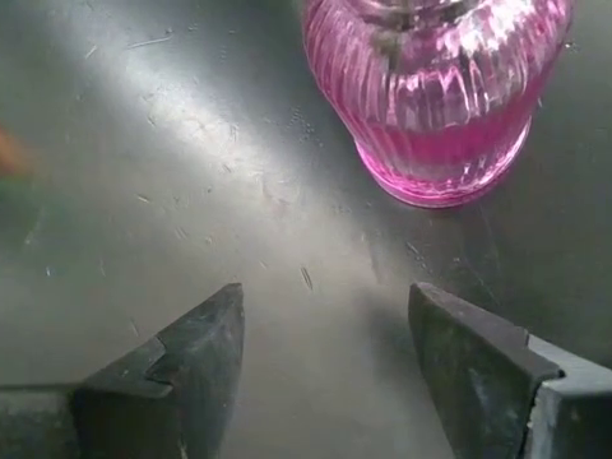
[request] left or right for the pink vase at <435, 97>
Tell me briefly.
[reply] The pink vase at <435, 97> lies to the gripper's right.
[request] In the gripper's camera frame: up or down to point at the pink vase at <435, 97>? Use a full sentence.
[reply] Per the wrist feed, pointing the jaws at the pink vase at <435, 97> needs a move up.
